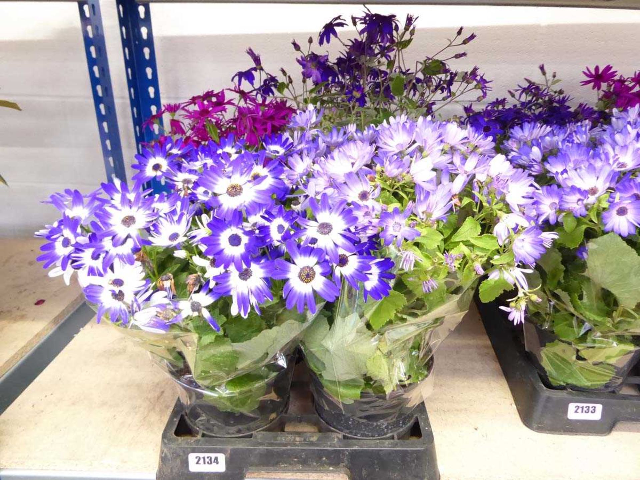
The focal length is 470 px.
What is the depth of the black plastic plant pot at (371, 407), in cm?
60.3
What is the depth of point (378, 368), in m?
0.542
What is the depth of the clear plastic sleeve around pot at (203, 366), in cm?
54.5
